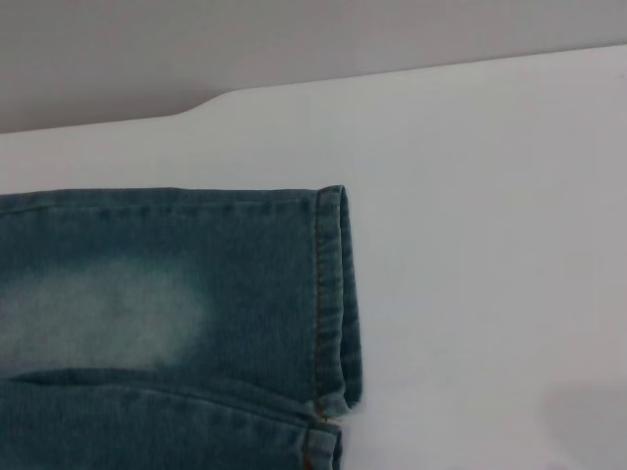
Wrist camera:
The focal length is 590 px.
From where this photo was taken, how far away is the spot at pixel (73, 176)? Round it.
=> The camera is 47 centimetres from the spot at pixel (73, 176).
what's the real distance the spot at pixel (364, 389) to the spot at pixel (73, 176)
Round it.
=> ~29 centimetres
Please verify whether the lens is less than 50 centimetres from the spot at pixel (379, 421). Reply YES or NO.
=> YES
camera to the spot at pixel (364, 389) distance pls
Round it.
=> About 33 centimetres.
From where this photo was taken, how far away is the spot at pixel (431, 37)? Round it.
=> Looks like 48 centimetres.
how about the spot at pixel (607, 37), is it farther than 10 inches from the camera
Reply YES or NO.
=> YES
